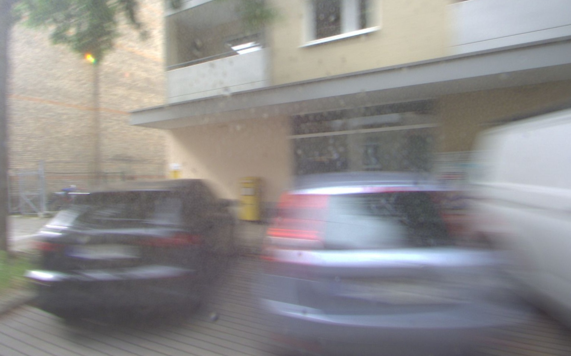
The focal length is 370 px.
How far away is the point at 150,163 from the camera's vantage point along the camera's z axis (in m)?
22.1

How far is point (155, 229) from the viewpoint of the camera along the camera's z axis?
3379 millimetres

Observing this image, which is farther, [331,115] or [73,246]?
[331,115]

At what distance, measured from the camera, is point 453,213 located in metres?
2.48

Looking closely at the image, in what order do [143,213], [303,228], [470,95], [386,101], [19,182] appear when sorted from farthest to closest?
[19,182], [386,101], [470,95], [143,213], [303,228]

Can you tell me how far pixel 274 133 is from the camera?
10.5 metres

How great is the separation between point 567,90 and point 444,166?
253 cm

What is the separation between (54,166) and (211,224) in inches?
664

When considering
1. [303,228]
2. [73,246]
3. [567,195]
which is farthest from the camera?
[73,246]

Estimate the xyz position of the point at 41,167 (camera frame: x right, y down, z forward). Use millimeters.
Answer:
(-9672, -389, 14176)

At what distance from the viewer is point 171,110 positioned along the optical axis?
34.0ft

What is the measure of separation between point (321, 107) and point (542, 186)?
247 inches

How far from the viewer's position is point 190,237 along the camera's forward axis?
3545 mm

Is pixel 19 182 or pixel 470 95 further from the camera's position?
pixel 19 182

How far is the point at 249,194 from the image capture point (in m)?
10.4

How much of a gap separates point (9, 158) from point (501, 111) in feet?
31.5

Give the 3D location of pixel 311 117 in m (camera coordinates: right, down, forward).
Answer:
(0.72, -1.67, 10.67)

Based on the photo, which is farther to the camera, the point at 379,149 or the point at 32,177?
the point at 32,177

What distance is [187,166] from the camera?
1209 cm

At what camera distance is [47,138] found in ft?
56.6

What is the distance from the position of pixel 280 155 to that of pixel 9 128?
6.25 m

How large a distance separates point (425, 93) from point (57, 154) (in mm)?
17076

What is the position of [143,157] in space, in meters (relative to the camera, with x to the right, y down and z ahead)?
(-8.51, -1.19, 21.63)
